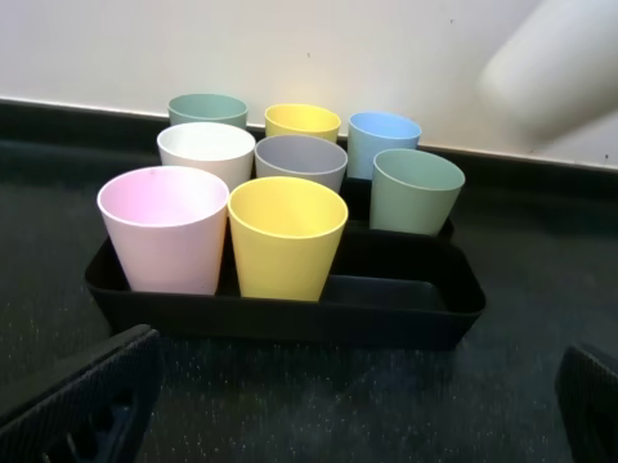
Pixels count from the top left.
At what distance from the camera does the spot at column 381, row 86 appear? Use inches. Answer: 17.5 inches.
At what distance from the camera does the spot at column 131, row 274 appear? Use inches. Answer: 10.3 inches.
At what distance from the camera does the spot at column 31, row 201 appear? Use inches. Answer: 15.6 inches.
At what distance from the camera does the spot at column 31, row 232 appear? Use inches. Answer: 14.1 inches.
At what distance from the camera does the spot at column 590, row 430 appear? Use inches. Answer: 3.0 inches.
